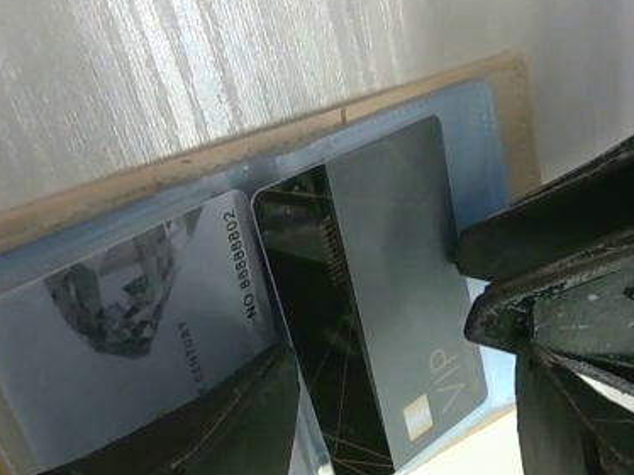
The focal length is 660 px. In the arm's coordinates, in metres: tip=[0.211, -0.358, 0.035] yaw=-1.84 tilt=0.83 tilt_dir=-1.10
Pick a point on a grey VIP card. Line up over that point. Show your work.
Grey VIP card: pixel (407, 292)
Where the gripper would land: (363, 336)
Gap right in the image ≈ 0.015 m
Gap up in the image ≈ 0.007 m
Image right, in the arm's axes = (cos(yaw), sin(yaw)) = (cos(-1.84), sin(-1.84)) = (-0.266, -0.964)
Image up, in the arm's axes = (-sin(yaw), cos(yaw)) = (0.964, -0.266)
Move = gap right * image right + gap up * image up = 0.015 * (-0.266, -0.964) + 0.007 * (0.964, -0.266) = (0.003, -0.016) m
Target = tip + move = (0.211, -0.358) + (0.003, -0.016) = (0.214, -0.374) m
Length of the move = sqrt(0.003^2 + (-0.016)^2) = 0.016 m
Already lined up (within 0.02 m)? 0.016 < 0.02, so yes
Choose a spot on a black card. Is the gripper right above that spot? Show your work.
Black card: pixel (314, 343)
Where the gripper would land: (363, 336)
Gap right in the image ≈ -0.014 m
Gap up in the image ≈ 0.002 m
Image right, in the arm's axes = (cos(yaw), sin(yaw)) = (cos(-1.84), sin(-1.84)) = (-0.266, -0.964)
Image up, in the arm's axes = (-sin(yaw), cos(yaw)) = (0.964, -0.266)
Move = gap right * image right + gap up * image up = -0.014 * (-0.266, -0.964) + 0.002 * (0.964, -0.266) = (0.006, 0.013) m
Target = tip + move = (0.211, -0.358) + (0.006, 0.013) = (0.217, -0.345) m
Length of the move = sqrt(0.006^2 + 0.013^2) = 0.014 m
Lined up (within 0.02 m)? 0.014 < 0.02, so yes
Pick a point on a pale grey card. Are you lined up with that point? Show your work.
Pale grey card: pixel (104, 333)
Where the gripper would land: (363, 336)
Gap right in the image ≈ -0.057 m
Gap up in the image ≈ 0.016 m
Image right, in the arm's axes = (cos(yaw), sin(yaw)) = (cos(-1.84), sin(-1.84)) = (-0.266, -0.964)
Image up, in the arm's axes = (-sin(yaw), cos(yaw)) = (0.964, -0.266)
Move = gap right * image right + gap up * image up = -0.057 * (-0.266, -0.964) + 0.016 * (0.964, -0.266) = (0.031, 0.051) m
Target = tip + move = (0.211, -0.358) + (0.031, 0.051) = (0.242, -0.307) m
Length of the move = sqrt(0.031^2 + 0.051^2) = 0.060 m
Lined up (within 0.02 m)? 0.060 >= 0.02, so no
